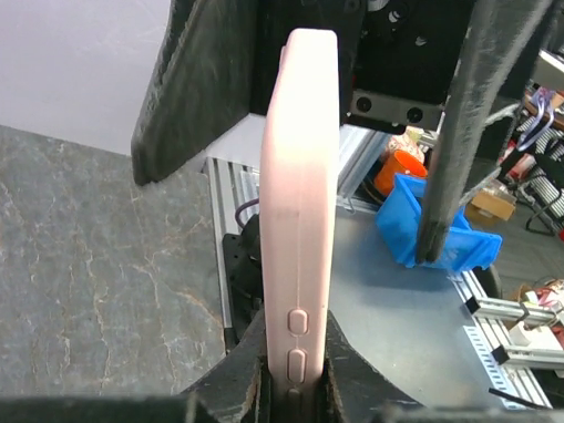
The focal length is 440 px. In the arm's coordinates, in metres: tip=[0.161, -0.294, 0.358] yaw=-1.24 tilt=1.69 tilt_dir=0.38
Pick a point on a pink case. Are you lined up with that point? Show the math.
Pink case: at (300, 137)
Spot straight below the gripper: below the picture
Gap right in the picture ≈ -0.030 m
Gap up in the picture ≈ -0.032 m, ignoring height (the point only appears above the landing spot because of the viewpoint)
Picture right, in the arm's axes = (cos(yaw), sin(yaw)) = (cos(-1.24), sin(-1.24)) = (0.325, -0.946)
Picture up, in the arm's axes = (-sin(yaw), cos(yaw)) = (0.946, 0.325)
Move = gap right × picture right + gap up × picture up = -0.030 × (0.325, -0.946) + (-0.032) × (0.946, 0.325) = (-0.040, 0.018) m
Goal = tip + move = (0.161, -0.294) + (-0.040, 0.018) = (0.121, -0.276) m
Distance to move = √((-0.040)² + 0.018²) = 0.044 m
Lined up (within 0.02 m)? 0.044 ≥ 0.02, so no
